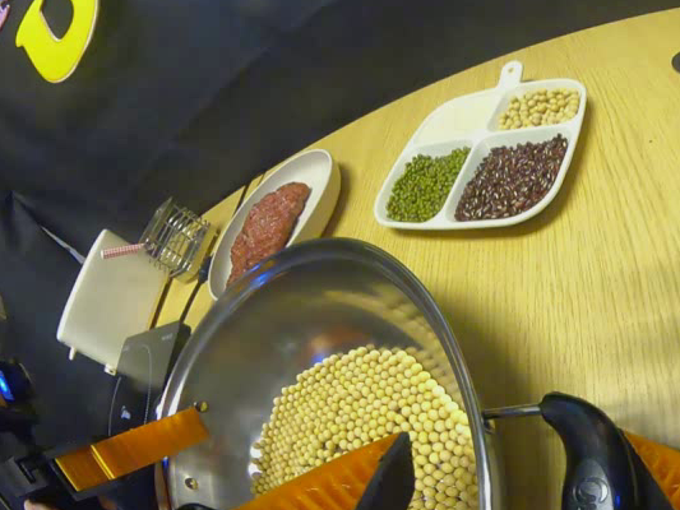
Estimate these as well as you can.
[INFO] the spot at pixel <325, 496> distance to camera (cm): 10.2
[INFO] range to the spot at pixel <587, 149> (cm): 22.9
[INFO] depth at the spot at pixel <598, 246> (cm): 18.2
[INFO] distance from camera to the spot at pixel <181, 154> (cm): 70.5
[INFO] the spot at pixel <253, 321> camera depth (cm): 30.0
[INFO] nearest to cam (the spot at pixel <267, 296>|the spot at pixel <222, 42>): spot at pixel <267, 296>
